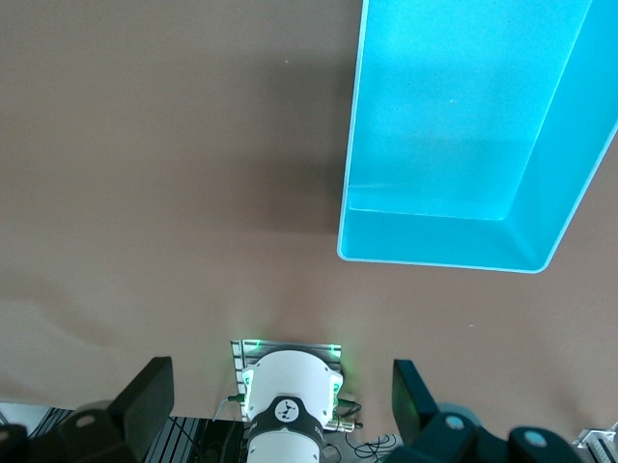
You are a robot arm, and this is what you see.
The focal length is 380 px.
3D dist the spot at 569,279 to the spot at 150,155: 61.8 cm.
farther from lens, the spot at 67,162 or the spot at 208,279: The spot at 208,279.
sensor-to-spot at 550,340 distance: 62.3 cm.
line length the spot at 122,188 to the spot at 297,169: 24.3 cm.
